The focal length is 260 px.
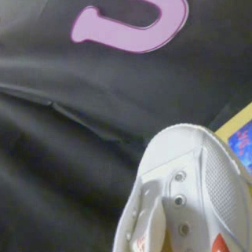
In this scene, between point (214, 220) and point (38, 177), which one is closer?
point (214, 220)

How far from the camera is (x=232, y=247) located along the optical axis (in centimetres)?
9.9

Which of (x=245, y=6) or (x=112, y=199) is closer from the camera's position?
(x=245, y=6)

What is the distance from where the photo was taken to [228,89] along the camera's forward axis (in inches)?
30.07

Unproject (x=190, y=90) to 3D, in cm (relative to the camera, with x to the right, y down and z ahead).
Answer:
(19.6, -13.2, 81.3)

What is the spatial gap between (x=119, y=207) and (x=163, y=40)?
61.6cm

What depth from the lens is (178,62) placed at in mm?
762

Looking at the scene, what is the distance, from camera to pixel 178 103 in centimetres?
85.7

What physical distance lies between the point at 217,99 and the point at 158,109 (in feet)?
0.662

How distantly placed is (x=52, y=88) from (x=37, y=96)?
8.7 cm

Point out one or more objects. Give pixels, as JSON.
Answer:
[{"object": "white canvas shoe", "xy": [187, 220]}]

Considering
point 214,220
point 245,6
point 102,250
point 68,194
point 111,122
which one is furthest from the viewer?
point 111,122

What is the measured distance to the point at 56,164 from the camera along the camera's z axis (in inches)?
34.74

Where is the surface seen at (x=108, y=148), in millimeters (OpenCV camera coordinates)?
(-65, 94, 978)

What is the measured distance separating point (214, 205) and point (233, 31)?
66.0 cm

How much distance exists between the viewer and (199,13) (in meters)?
0.623

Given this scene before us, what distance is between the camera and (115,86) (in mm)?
879

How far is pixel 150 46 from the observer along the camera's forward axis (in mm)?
751
